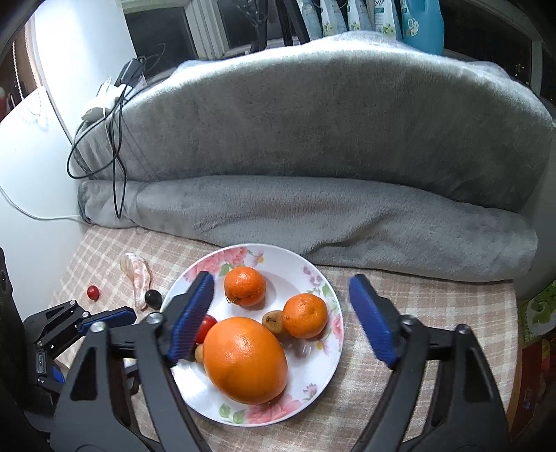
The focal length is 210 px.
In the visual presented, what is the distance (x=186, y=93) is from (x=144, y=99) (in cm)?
7.6

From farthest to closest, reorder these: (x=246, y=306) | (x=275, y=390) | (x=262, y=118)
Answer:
(x=246, y=306) > (x=262, y=118) > (x=275, y=390)

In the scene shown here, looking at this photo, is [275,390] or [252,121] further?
[252,121]

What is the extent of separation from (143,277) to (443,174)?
373mm

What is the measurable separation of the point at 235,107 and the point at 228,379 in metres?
0.225

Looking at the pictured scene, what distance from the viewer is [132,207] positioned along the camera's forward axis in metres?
0.299

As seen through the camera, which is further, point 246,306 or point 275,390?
point 246,306

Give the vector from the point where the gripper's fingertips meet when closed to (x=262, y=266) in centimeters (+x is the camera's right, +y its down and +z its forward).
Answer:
(-1.9, 1.1, 8.8)

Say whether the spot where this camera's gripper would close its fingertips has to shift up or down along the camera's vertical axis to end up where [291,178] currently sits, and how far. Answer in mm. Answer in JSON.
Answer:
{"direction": "up", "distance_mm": 80}

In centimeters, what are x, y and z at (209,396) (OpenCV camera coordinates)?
(-6.2, 15.6, 13.4)

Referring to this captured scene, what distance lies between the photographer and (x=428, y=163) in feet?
0.516

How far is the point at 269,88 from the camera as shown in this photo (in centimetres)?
15.8

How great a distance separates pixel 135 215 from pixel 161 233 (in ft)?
0.192

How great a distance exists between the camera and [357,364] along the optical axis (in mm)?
153

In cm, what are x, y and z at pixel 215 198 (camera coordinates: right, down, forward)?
(-7.5, -2.5, 24.4)

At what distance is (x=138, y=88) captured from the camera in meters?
0.240

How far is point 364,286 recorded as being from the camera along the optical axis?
0.310 feet

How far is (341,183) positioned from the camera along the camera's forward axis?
19.8 cm

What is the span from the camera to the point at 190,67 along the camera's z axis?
0.690 ft

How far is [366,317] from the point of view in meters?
0.085

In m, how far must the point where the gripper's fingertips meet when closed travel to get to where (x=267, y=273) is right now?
0.088

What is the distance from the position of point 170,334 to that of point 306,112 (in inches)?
7.08

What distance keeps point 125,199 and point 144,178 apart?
5.5cm

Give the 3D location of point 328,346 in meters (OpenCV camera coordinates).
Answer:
(0.040, 0.102, 0.148)

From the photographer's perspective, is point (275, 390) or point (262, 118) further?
point (262, 118)

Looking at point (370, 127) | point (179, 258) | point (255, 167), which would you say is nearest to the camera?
point (370, 127)

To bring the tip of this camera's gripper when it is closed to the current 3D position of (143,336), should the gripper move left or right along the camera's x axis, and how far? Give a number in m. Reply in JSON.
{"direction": "left", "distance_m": 0.050}
